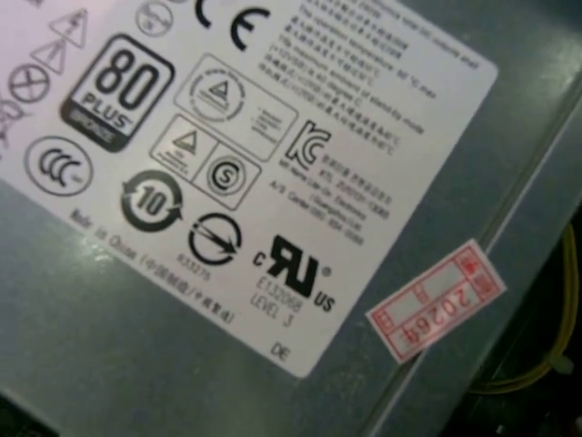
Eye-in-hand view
**Question:** If I drew a straight line from the point at (x=477, y=301) to the point at (x=509, y=371), how long would it be, in millimeters? Digits only.
**Answer:** 186

**Question:** If I drew a straight line from the point at (x=515, y=111) to the point at (x=162, y=71), how long would it be, in millimeters? Digits only.
**Answer:** 42

**Question:** If I drew a straight line from the point at (x=398, y=115) to the point at (x=185, y=220), how long would it be, in millimeters? Digits only.
**Answer:** 27

**Question:** How far does the point at (x=398, y=115) lie from the point of view of this shot, in millimeters? Digits only.
**Answer:** 42

